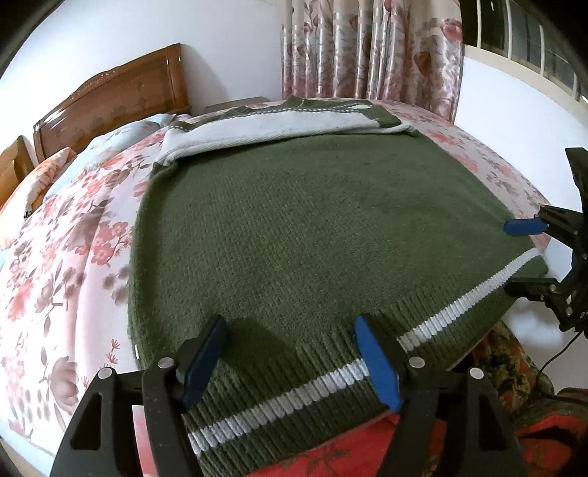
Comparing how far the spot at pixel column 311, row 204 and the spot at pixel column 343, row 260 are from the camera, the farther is the spot at pixel column 311, row 204.
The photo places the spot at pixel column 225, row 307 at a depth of 0.13 m.
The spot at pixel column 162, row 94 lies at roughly 1.11 m from the camera.
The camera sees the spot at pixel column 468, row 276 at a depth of 0.13 m.
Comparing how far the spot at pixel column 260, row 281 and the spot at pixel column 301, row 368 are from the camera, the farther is the spot at pixel column 260, row 281.
